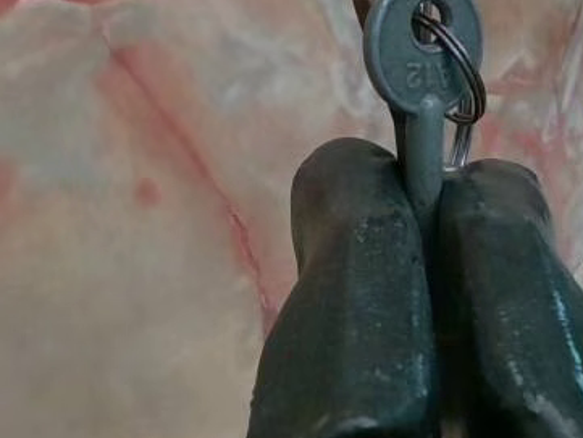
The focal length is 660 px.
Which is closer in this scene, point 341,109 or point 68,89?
point 68,89

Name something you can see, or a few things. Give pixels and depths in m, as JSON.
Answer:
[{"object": "key", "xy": [420, 71], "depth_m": 0.083}]

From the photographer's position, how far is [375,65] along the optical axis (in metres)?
0.081

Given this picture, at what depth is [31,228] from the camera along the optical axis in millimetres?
246

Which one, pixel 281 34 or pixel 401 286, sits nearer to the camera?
pixel 401 286

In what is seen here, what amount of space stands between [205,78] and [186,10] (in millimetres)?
30

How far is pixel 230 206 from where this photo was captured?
1.018ft

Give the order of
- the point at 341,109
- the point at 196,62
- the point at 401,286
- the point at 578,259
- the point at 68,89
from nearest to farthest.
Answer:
the point at 401,286
the point at 68,89
the point at 196,62
the point at 341,109
the point at 578,259

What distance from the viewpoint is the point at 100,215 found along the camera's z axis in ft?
0.863

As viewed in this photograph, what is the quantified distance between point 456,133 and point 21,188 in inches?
7.09

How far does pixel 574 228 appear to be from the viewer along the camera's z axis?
706 mm

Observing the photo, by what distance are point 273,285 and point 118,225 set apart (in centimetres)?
10.9

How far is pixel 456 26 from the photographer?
0.086 metres

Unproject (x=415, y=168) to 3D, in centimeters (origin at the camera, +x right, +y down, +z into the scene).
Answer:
(1.7, -0.7, 8.6)

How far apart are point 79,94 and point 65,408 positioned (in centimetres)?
13.4

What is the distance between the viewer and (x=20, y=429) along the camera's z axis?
27.9 cm

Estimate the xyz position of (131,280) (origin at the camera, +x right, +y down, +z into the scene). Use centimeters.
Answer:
(-6.6, 2.5, 28.7)

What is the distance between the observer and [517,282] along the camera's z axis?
64mm
